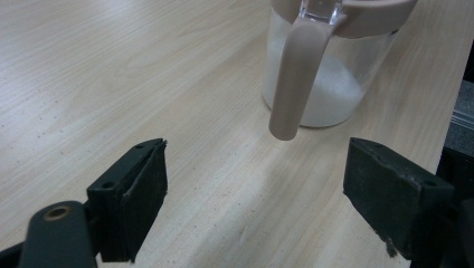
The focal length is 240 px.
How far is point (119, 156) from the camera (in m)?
0.171
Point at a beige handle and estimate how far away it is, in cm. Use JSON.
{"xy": [310, 34], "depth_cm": 10.7}
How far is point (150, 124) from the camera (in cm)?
19.1
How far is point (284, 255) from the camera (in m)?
0.134
